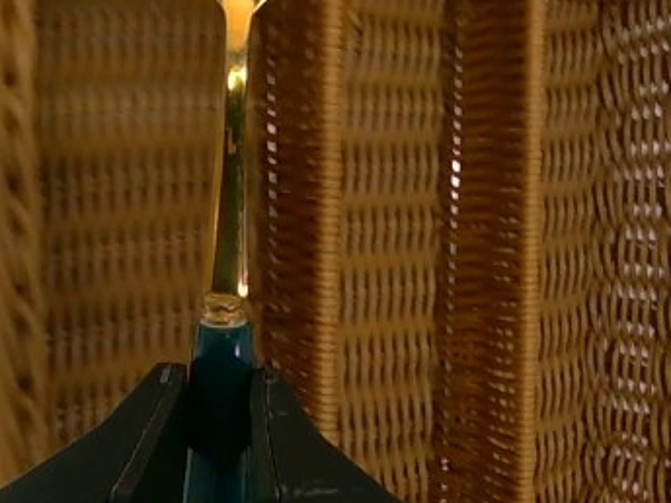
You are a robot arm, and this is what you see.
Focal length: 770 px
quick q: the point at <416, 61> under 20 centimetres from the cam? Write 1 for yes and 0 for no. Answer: 0
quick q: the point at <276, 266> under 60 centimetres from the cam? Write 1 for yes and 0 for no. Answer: 1
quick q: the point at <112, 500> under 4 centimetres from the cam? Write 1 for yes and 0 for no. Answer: 0
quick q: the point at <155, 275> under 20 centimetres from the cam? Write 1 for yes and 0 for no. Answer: 0
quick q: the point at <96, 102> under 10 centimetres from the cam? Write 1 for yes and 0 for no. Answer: 0
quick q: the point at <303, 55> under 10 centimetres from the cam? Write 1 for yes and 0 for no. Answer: 0
